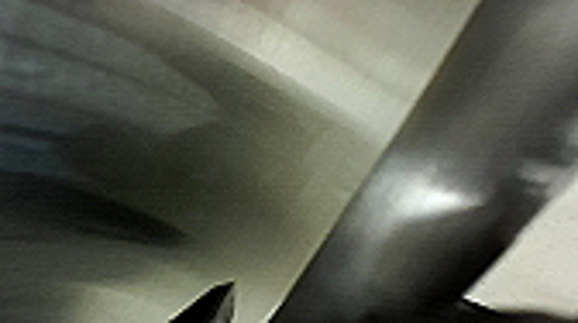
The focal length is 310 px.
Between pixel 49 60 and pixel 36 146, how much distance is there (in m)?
0.033

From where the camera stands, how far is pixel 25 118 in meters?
0.111

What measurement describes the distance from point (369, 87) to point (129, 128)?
0.103 meters

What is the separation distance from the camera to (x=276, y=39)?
12.1 cm

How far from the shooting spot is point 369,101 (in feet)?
0.467

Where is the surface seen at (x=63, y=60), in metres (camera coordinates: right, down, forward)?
(-0.078, -0.035, 0.107)

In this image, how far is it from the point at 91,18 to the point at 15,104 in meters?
0.042

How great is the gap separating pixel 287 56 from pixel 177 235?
97 millimetres

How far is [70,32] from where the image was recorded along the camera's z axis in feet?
0.342

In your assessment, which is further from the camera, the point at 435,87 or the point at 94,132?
the point at 435,87

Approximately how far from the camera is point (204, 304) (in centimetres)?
10.0

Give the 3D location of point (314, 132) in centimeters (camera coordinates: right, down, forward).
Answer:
(1.2, -1.3, 14.3)

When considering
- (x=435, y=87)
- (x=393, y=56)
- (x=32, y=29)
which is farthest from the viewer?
(x=435, y=87)

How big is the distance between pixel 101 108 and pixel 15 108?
0.028 m

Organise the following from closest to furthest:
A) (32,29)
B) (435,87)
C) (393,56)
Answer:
1. (32,29)
2. (393,56)
3. (435,87)

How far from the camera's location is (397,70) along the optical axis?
0.463 ft

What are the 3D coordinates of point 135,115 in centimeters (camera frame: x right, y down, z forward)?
(-5.8, -1.8, 11.9)

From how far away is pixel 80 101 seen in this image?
0.113 m

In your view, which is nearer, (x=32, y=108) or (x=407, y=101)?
(x=32, y=108)

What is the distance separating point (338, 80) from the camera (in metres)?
0.136

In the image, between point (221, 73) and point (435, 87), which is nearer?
point (221, 73)

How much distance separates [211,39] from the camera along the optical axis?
11.5 centimetres

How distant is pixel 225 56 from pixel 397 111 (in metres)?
0.083
